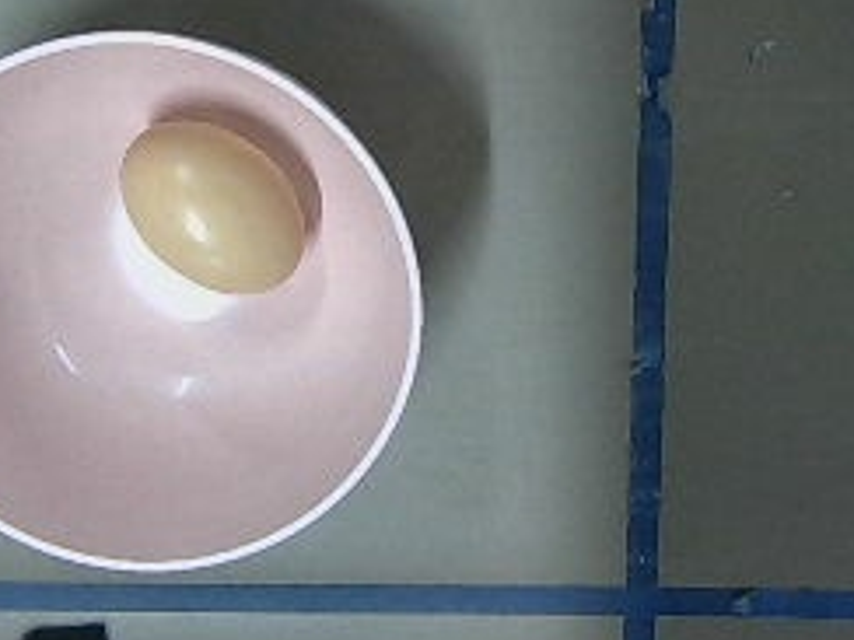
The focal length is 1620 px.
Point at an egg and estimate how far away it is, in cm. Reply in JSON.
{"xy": [208, 204], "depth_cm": 45.3}
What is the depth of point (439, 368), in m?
0.501
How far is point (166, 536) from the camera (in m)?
0.450
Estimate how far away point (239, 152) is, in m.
0.462
